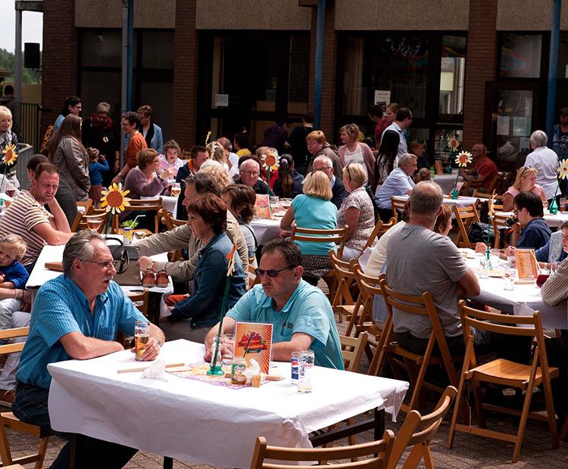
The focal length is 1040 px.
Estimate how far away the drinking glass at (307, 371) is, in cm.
452.0
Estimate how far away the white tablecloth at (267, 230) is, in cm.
1102.3
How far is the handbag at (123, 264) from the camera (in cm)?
699.6
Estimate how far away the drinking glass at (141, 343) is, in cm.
492.6
